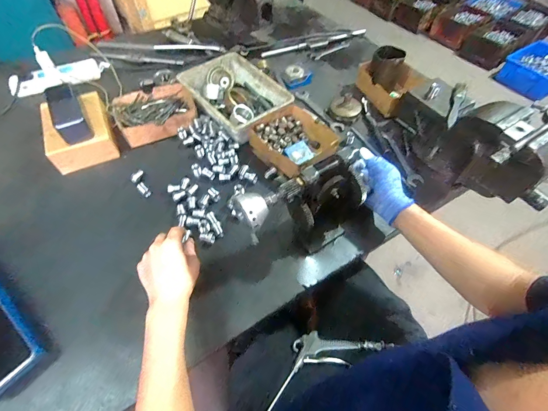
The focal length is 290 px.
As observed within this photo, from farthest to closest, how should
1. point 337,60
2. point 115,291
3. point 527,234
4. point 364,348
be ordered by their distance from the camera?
point 527,234 → point 337,60 → point 364,348 → point 115,291

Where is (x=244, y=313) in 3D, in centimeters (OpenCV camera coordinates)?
(-4.6, 16.8, 45.9)

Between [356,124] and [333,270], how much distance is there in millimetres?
394

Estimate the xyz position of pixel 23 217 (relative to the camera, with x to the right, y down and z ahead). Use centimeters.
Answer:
(-48.2, 2.4, 56.4)

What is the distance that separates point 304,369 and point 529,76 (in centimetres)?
242.9

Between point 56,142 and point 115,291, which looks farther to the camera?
point 56,142

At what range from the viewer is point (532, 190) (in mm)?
535

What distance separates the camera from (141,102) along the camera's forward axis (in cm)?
69.0

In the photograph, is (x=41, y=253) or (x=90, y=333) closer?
(x=90, y=333)

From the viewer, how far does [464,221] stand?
1.474m

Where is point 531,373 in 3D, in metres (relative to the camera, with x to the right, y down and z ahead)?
(0.165, 0.107, 0.188)

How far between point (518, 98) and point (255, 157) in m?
2.204

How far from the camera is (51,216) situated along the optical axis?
55.5 centimetres

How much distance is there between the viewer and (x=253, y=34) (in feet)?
3.220

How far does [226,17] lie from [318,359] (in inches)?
40.97

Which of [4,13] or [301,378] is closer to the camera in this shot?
[301,378]

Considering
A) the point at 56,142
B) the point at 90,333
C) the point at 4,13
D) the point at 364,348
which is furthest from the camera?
the point at 4,13

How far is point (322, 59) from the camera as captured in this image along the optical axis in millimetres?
893

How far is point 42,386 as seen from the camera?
39.0 centimetres

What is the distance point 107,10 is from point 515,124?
2360 millimetres

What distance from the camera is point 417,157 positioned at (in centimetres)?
65.4

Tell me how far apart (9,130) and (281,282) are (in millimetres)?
716

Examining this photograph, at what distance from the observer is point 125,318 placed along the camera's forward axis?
46.1cm
